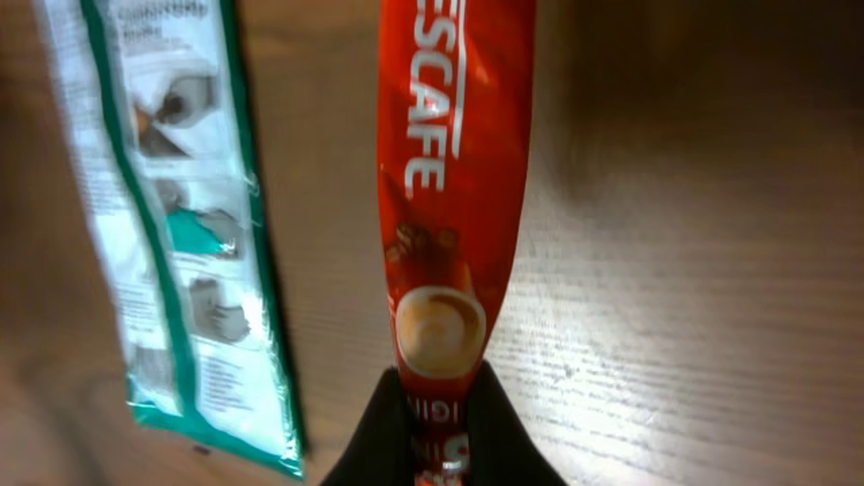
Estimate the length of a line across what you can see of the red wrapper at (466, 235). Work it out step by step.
Physical size ~ 2.4 cm
Edge pixels: (383, 232), (516, 237)
Apparent size = sqrt((516 - 383)**2 + (237 - 232)**2) = 133 px
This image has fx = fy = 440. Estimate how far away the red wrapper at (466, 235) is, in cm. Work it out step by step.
Depth = focal length * physical size / apparent size = 440 * 2.4 / 133 = 7.9 cm
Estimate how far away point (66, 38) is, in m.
0.218
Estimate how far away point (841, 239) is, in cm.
11.7
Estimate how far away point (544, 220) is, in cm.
15.0
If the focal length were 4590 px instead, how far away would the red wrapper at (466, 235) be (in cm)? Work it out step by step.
Depth = focal length * physical size / apparent size = 4590 * 2.4 / 133 = 82.8 cm
